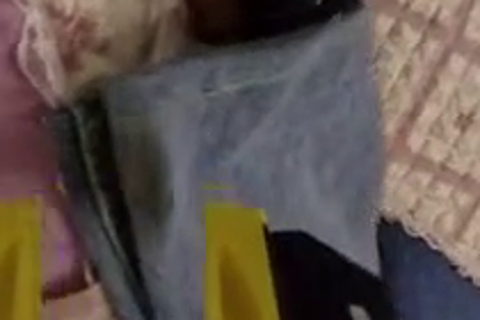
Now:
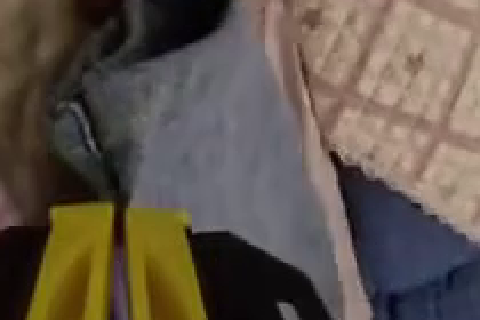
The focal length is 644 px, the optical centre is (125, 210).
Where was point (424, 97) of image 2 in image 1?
[471, 155]
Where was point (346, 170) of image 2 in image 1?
[386, 224]
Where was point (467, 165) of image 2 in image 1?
out of view
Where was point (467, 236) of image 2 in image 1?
out of view
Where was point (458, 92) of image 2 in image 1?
out of view
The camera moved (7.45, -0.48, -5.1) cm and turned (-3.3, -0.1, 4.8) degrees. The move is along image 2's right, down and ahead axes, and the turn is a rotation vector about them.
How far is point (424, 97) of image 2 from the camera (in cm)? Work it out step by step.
Same point in image 1: (471, 155)
Lens distortion: too large to triangulate
Estimated depth ≈ 127.3 cm
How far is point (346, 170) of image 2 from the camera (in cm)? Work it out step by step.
Same point in image 1: (386, 224)
Lens distortion: too large to triangulate
Estimated depth ≈ 140.5 cm
